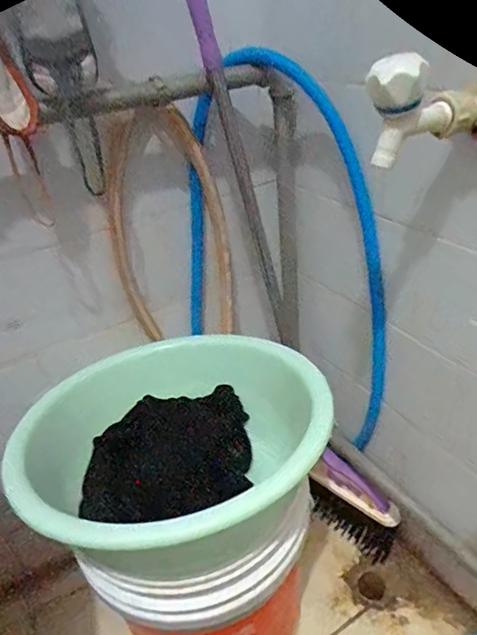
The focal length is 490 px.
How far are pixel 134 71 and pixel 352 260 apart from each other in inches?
16.63

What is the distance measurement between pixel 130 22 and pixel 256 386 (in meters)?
0.49

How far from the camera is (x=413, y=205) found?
55.0 centimetres

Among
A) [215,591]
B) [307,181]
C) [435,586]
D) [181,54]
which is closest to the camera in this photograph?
[215,591]

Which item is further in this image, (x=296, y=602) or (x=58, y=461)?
(x=296, y=602)

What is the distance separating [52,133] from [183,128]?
175 millimetres

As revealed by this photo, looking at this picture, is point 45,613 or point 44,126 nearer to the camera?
point 44,126

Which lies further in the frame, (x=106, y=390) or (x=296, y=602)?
(x=296, y=602)

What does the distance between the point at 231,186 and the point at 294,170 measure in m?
0.10

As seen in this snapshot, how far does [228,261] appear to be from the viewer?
0.75 metres

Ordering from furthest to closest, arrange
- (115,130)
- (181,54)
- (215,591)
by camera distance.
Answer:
1. (181,54)
2. (115,130)
3. (215,591)

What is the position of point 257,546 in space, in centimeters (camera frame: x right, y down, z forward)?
(2.1, 24.3, 51.3)

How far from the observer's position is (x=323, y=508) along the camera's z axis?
92.6 cm

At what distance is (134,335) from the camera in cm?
77.5

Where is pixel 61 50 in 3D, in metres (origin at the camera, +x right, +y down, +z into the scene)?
(-0.163, -0.247, 0.448)

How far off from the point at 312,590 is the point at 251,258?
22.40 inches

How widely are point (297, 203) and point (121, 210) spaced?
0.27 m

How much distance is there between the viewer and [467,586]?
2.558 ft

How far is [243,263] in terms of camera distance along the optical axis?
76.4 centimetres

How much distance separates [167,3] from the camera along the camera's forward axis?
0.59 m

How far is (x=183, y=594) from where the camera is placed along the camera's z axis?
50.1 cm

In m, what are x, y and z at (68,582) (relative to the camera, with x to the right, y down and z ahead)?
(-0.297, 0.462, 0.845)

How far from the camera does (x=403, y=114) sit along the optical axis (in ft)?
1.27
